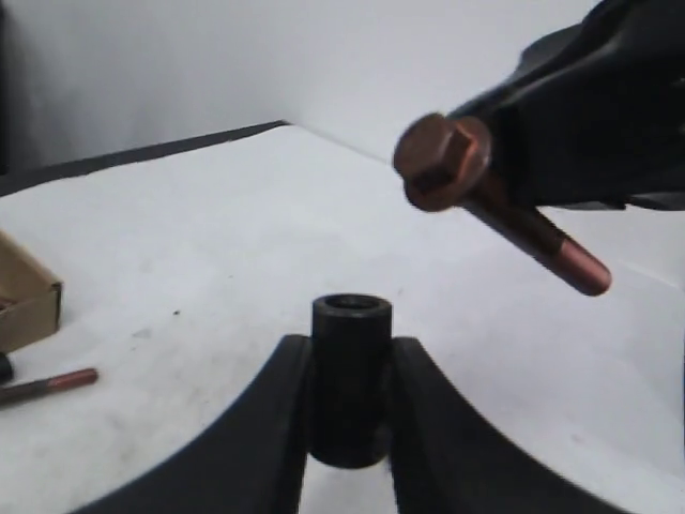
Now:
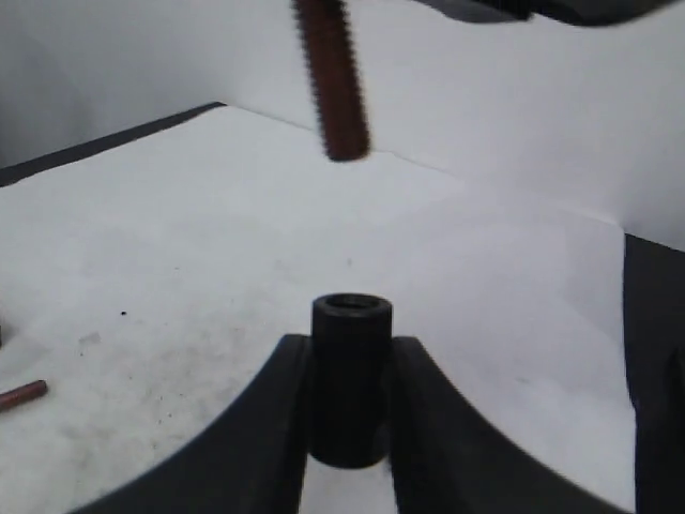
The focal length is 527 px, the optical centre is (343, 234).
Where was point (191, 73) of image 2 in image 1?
[260, 90]
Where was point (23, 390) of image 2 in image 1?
[74, 375]
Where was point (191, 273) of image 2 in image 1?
[243, 282]
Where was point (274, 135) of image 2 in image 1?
[333, 157]
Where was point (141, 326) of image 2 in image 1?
[193, 327]
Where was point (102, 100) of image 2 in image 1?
[172, 108]
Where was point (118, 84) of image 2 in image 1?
[190, 94]
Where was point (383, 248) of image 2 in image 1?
[435, 281]
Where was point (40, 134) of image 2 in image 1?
[110, 134]
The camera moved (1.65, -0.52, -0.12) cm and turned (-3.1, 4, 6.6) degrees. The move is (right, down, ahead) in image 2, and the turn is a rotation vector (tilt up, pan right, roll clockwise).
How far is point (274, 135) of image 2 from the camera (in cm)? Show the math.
Match in image 1: (333, 157)
Lens distortion: small
Without the rotation = (333, 157) rotated by (3.1, -4, -6.6) degrees = (285, 131)
Disparity in x = 285 − 274 = 11 px
Pixels from centre = 285 − 343 = -58 px
Depth = (focal length × move right − pixels from centre × move ahead) / disparity = (527 × 1.65 − (-58) × (-0.12)) / 11 = (869.55 − 6.96) / 11 = 862.59 / 11 = 78.4 cm
